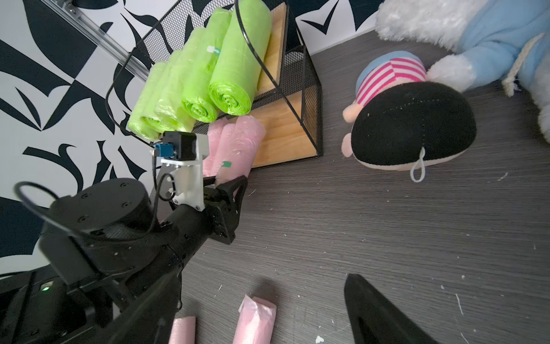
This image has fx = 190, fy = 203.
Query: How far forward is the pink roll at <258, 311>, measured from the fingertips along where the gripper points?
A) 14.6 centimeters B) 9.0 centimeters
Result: B
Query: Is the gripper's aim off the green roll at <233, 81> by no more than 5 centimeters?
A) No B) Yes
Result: A
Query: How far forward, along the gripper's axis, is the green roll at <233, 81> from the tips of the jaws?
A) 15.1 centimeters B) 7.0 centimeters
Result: A
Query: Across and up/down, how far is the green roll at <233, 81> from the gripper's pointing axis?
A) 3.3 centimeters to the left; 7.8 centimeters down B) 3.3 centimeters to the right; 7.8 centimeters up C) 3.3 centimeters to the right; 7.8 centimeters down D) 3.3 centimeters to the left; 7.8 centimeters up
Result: D
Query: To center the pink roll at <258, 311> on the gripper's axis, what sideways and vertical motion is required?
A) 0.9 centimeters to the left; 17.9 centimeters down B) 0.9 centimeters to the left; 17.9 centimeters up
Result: A
